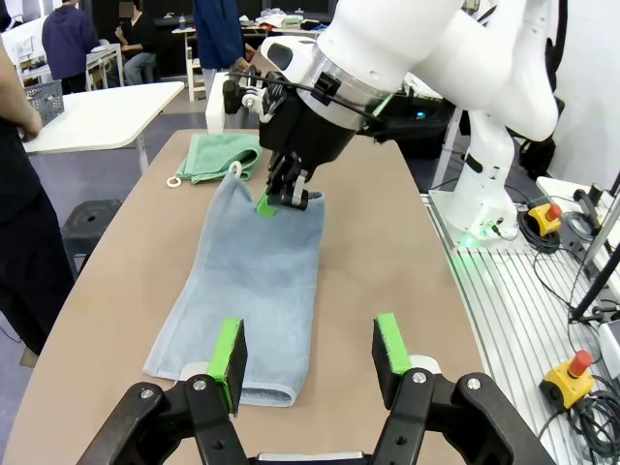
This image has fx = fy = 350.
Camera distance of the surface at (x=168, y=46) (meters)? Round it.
3.71
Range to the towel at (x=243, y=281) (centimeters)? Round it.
50
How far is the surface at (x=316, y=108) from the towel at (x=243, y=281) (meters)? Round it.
0.29
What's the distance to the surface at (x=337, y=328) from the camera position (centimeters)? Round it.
45
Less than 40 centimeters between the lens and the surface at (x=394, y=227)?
nope
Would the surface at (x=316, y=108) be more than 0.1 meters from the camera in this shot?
yep
